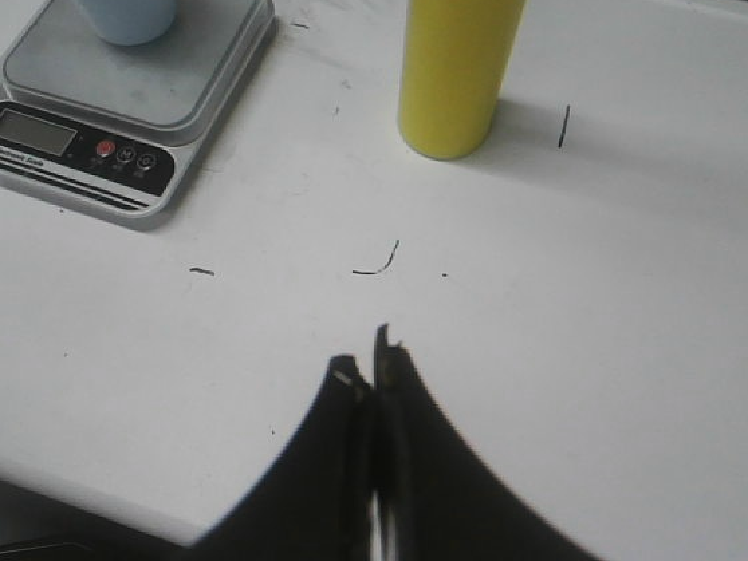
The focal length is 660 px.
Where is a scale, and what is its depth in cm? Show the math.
Pixel: (93, 126)
Edges: (28, 25), (212, 133)
Apparent size = √((212 - 28)² + (133 - 25)²) = 213 px
Real size ≈ 14.9 cm
Depth = focal length × real size / apparent size = 660 × 14.9 / 213 = 46.2 cm
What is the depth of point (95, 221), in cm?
41.8
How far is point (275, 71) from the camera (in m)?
0.479
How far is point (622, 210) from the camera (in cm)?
42.5
